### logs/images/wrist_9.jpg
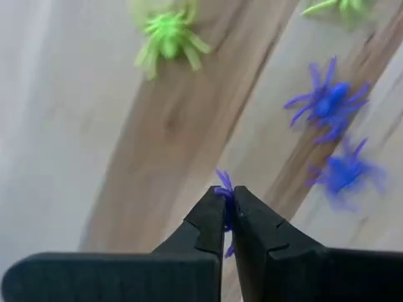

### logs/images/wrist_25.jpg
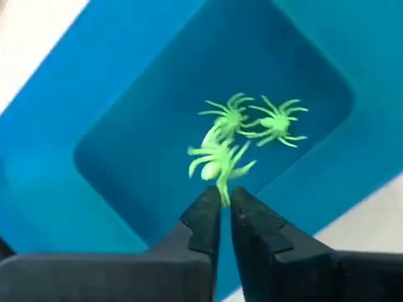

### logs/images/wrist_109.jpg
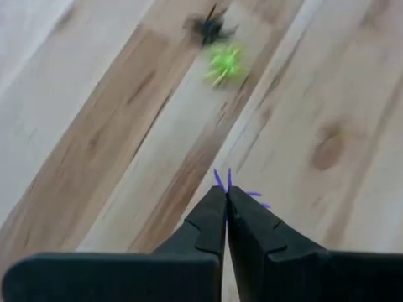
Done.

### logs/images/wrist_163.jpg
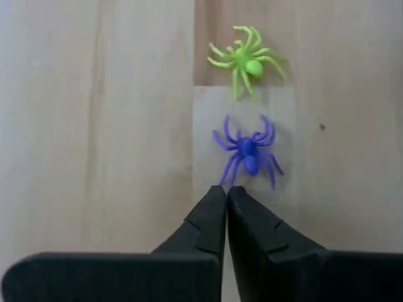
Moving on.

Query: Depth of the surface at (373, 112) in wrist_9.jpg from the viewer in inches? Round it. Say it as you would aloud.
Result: Five inches
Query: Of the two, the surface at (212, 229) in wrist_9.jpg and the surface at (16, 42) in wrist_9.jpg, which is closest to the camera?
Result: The surface at (212, 229) in wrist_9.jpg
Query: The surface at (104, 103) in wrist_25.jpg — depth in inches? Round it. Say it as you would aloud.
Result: Seven inches
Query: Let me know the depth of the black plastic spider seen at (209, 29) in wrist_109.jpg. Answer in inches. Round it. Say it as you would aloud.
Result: Seven inches
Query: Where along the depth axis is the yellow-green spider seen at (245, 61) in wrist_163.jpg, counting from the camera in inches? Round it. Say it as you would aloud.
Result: Five inches
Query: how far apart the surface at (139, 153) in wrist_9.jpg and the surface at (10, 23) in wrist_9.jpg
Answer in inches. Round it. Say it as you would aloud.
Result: Three inches
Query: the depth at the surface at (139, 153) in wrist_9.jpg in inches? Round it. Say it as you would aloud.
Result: Five inches
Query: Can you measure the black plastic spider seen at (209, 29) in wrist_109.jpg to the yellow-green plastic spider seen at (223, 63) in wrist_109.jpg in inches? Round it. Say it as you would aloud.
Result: One inch
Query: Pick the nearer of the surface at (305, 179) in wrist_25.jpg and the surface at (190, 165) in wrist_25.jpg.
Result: The surface at (305, 179) in wrist_25.jpg
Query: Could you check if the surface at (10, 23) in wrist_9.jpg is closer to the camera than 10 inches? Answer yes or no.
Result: Yes
